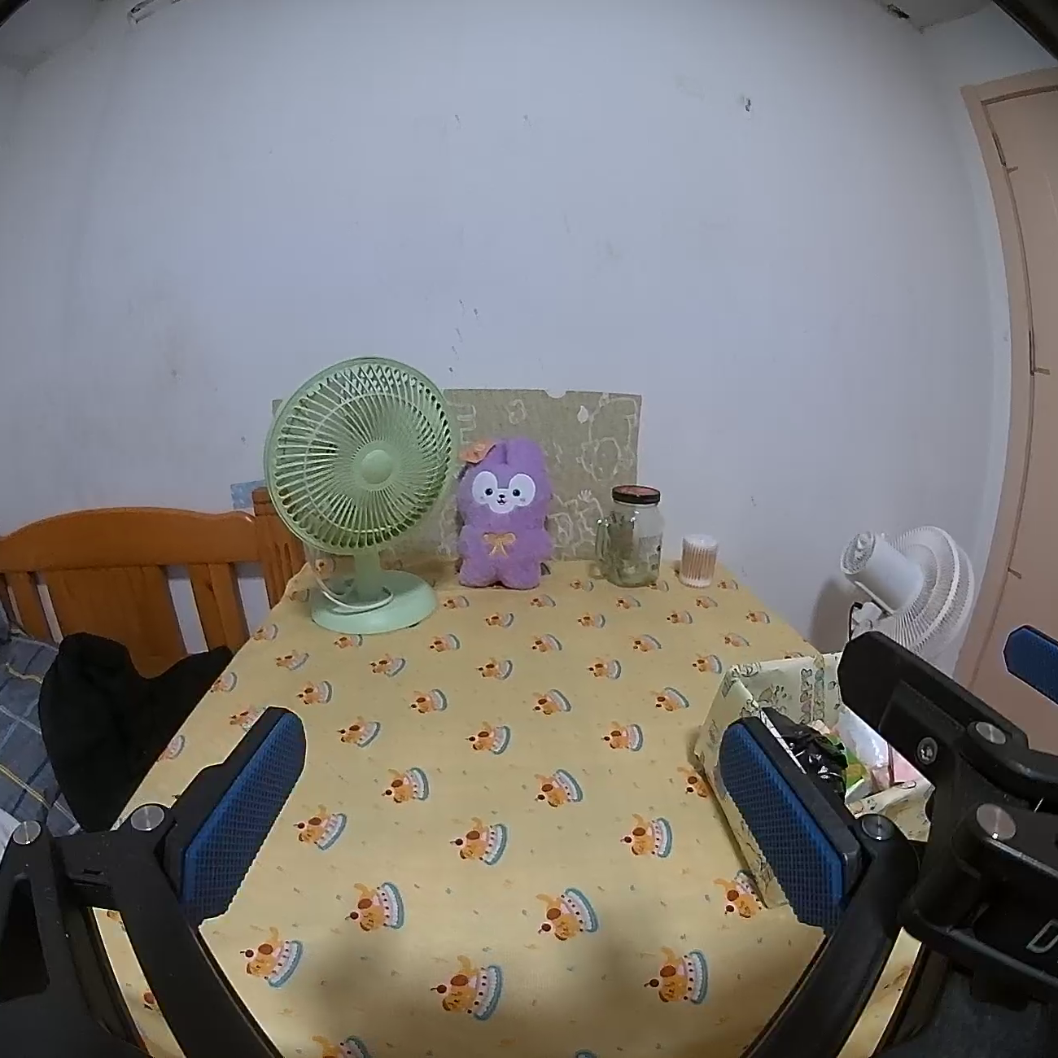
| closer one (the green desk fan, the small swab holder) | The green desk fan |
| the purple plush toy distance to camera | 706 millimeters |
| the purple plush toy_width | 132 millimeters |
| depth reading for the patterned fabric storage box | 322 millimeters |
| the wooden headboard depth from viewpoint | 754 millimeters |
